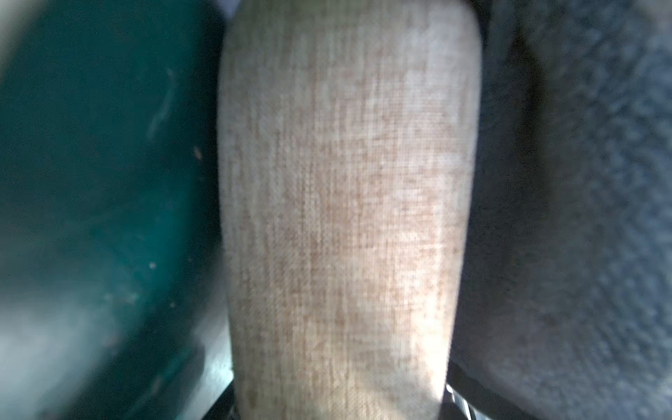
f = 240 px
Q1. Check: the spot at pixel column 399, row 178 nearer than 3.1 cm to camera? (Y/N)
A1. N.

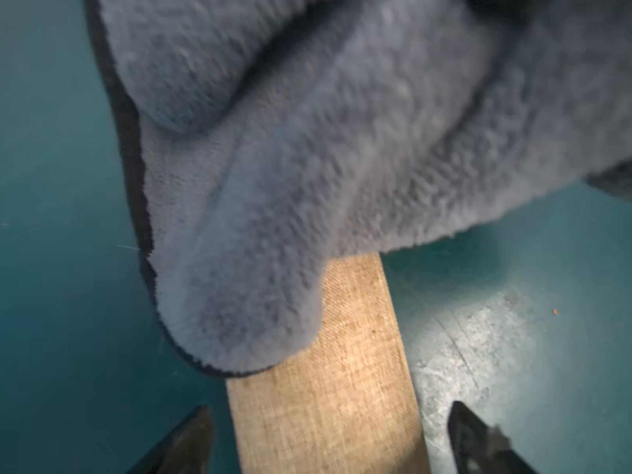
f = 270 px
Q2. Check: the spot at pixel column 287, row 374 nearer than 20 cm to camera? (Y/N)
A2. Y.

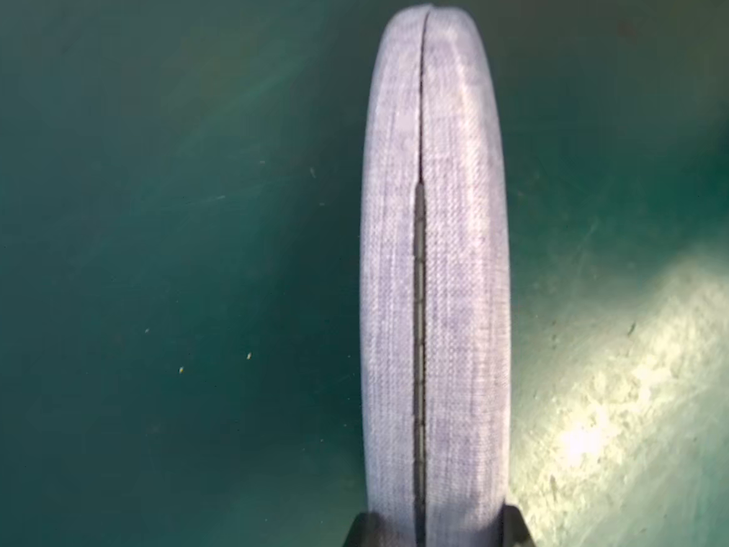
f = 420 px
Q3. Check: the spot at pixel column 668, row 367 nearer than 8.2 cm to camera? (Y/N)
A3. N.

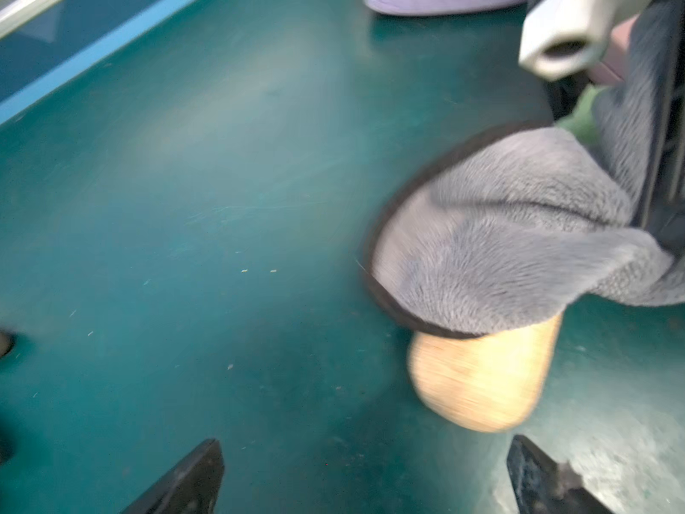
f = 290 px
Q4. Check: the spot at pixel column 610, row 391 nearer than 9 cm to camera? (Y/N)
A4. N.

